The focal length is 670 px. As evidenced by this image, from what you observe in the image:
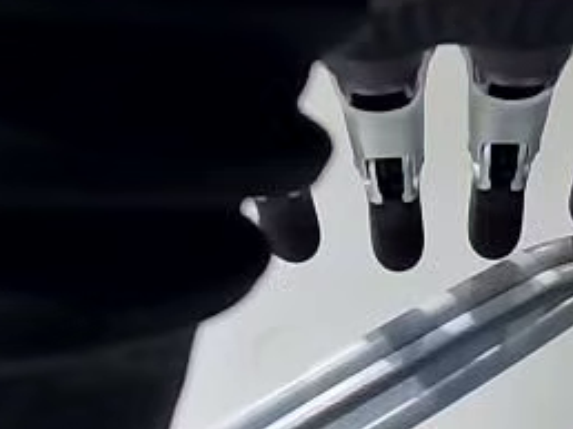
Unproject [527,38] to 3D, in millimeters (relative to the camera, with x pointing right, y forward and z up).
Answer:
(30, 85, 21)

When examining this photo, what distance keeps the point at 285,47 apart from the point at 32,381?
0.04 metres

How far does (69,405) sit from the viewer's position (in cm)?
6.2

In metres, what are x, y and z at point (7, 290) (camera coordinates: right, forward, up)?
(-0.022, 0.057, -0.006)

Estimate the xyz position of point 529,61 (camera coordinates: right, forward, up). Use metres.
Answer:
(0.042, 0.118, 0.026)

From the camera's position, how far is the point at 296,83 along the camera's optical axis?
68 mm

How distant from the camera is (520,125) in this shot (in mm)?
147

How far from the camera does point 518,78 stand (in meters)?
0.13

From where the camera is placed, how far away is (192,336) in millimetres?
71

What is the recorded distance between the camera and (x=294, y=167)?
0.07m

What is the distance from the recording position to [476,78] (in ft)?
0.46

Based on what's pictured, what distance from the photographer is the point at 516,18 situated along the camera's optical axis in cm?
8.1

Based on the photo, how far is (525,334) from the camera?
5.87 inches
